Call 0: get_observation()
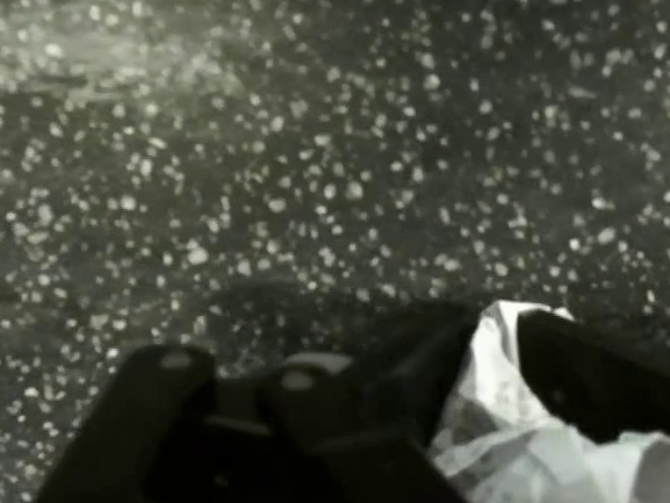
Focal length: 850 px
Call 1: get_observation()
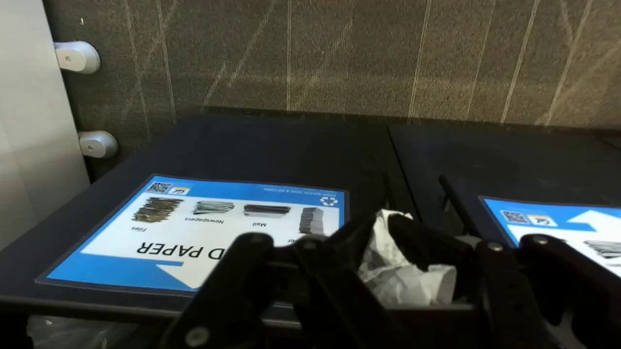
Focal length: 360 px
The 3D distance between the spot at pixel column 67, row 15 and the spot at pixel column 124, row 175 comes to 582 mm.
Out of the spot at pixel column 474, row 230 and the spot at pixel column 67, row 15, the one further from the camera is the spot at pixel column 67, row 15.
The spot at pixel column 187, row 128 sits 736 mm from the camera.
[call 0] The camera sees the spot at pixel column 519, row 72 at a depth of 135 mm.
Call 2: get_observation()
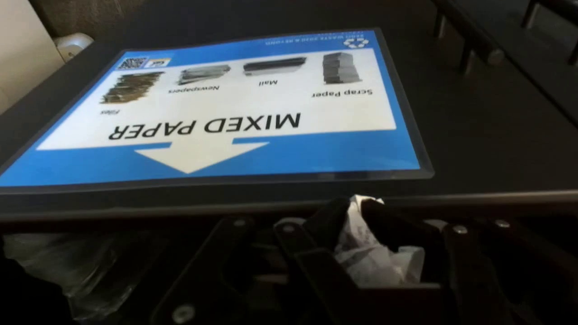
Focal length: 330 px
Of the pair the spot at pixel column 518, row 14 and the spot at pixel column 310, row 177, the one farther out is the spot at pixel column 518, row 14.
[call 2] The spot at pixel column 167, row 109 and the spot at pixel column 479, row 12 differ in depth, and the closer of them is the spot at pixel column 167, row 109.
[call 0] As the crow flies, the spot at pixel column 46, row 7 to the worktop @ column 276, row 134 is 43 mm.
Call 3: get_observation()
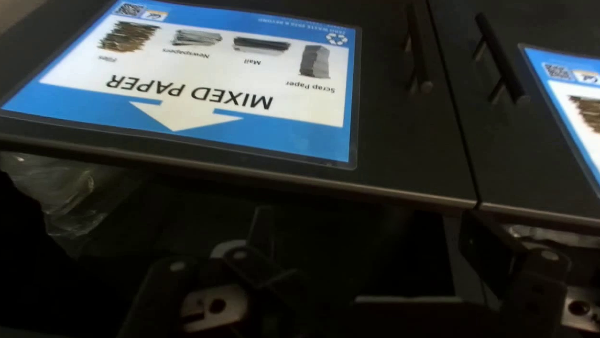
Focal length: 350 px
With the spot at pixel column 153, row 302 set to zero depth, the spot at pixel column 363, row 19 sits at 350 mm.
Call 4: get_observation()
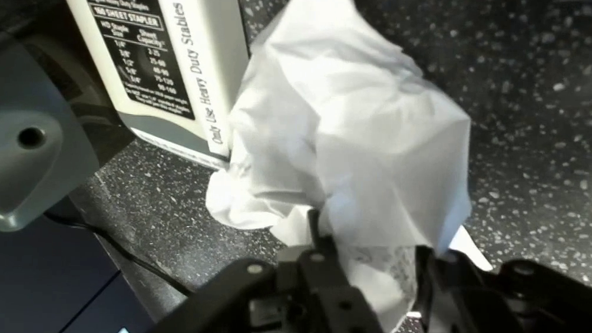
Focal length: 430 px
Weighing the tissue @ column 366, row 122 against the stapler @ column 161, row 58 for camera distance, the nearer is the tissue.
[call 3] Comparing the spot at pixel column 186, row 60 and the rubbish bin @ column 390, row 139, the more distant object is the spot at pixel column 186, row 60.
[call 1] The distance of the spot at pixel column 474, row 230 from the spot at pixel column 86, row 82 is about 970 mm.
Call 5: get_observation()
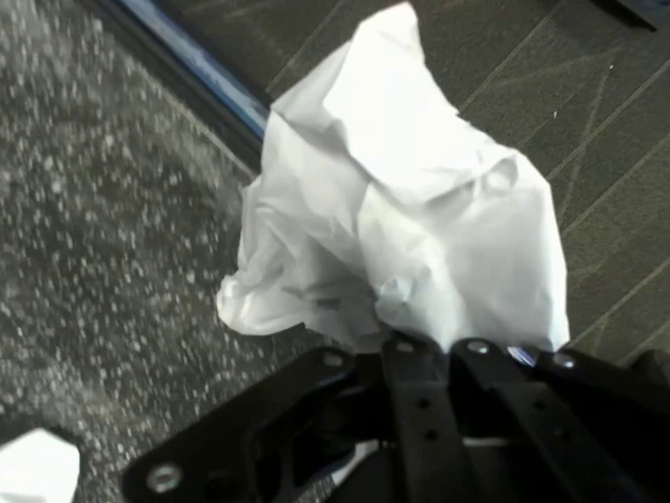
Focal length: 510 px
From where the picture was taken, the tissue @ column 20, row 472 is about 237 mm away.
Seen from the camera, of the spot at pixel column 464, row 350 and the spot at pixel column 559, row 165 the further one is the spot at pixel column 559, row 165.
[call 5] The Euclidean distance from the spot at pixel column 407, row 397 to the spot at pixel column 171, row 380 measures 170 mm.
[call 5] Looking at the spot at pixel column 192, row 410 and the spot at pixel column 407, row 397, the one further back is the spot at pixel column 192, row 410.
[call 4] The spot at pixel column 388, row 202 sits 129 mm from the camera.
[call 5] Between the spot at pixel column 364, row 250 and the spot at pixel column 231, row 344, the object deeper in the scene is the spot at pixel column 231, row 344.
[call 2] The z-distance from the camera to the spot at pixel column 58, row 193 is 212 mm.
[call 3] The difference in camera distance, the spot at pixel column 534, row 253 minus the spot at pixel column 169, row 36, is -265 mm.
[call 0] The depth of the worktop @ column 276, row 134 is 144 mm.
